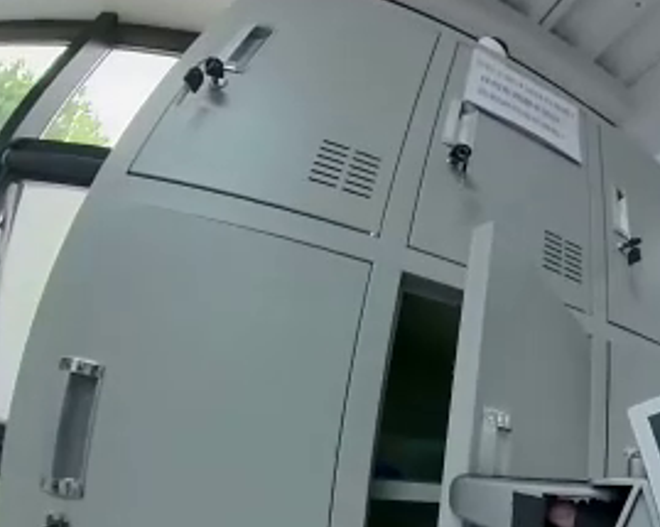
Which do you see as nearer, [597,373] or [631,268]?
[597,373]

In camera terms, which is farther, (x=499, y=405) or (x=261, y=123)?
(x=261, y=123)

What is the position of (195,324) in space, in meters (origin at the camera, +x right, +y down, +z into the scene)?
(-0.115, 0.046, 0.333)

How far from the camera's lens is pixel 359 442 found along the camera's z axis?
0.299m

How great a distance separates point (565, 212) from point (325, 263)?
34.6cm

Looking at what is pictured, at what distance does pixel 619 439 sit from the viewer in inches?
12.54

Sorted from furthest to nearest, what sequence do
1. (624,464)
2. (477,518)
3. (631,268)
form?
(631,268), (624,464), (477,518)

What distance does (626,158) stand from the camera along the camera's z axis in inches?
22.55

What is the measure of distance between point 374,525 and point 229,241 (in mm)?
284

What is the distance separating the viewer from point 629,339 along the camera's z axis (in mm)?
390

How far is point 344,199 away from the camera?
0.411 meters

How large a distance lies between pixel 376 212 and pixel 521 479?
31.0cm

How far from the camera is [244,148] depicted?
1.387 ft

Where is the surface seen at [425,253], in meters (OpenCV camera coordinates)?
(0.098, -0.013, 0.396)

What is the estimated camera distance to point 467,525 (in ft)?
0.569

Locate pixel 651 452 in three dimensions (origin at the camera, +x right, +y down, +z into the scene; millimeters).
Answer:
(113, 63, 87)

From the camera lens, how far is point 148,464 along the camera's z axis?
0.912ft

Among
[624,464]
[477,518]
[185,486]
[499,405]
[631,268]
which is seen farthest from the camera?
[631,268]

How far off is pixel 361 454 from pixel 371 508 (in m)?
0.048

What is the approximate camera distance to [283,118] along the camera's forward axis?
449mm

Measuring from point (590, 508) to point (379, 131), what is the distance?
0.444 m

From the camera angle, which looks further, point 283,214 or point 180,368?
point 283,214

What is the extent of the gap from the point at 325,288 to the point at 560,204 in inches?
13.93
